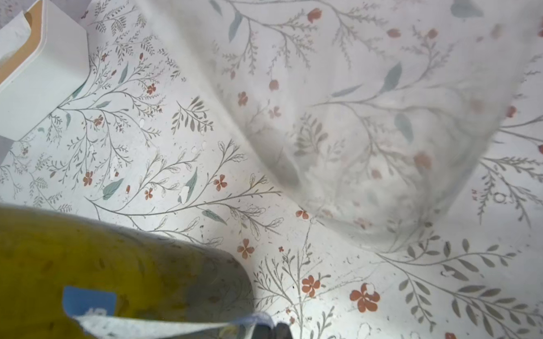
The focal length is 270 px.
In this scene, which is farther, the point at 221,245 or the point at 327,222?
the point at 221,245

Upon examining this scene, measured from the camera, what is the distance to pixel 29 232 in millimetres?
93

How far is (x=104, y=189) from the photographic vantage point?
0.316 meters

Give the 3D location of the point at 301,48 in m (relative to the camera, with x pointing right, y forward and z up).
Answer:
(0.028, 0.257, 0.103)

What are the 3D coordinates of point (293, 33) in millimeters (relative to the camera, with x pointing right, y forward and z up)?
(21, 267, 120)

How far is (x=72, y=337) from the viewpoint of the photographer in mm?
91

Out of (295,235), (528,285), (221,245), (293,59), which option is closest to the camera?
(528,285)

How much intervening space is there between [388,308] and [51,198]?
407mm

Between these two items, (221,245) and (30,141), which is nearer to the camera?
(221,245)

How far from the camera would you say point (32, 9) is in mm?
415

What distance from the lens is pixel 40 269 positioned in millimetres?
89

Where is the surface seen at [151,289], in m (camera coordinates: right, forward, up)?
(-0.054, 0.121, -0.051)

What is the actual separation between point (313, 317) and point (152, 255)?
0.112m

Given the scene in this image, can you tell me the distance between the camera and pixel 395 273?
16.9cm

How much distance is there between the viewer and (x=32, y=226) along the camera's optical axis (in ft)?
0.314

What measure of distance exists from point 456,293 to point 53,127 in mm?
519

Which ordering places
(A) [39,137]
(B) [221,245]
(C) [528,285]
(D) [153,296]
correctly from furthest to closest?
1. (A) [39,137]
2. (B) [221,245]
3. (C) [528,285]
4. (D) [153,296]

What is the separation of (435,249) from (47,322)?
0.189m

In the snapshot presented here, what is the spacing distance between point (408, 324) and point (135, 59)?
1.340 feet

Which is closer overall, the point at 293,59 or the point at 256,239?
the point at 256,239

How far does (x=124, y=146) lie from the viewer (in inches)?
12.83

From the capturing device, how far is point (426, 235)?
0.169m

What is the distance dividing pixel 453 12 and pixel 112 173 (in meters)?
0.357
